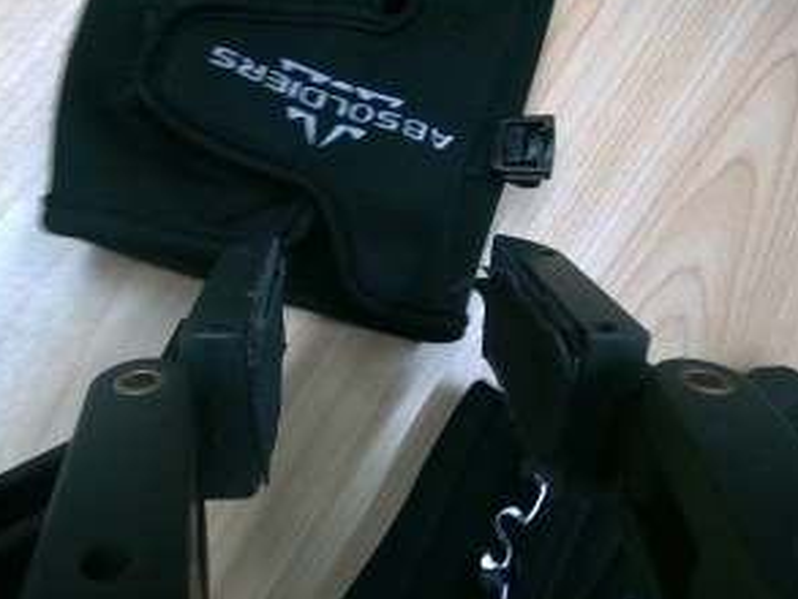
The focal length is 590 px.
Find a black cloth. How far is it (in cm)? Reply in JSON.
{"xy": [287, 99], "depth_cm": 13.1}
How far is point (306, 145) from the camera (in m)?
0.130
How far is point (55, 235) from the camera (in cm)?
12.3
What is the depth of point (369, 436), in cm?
12.7
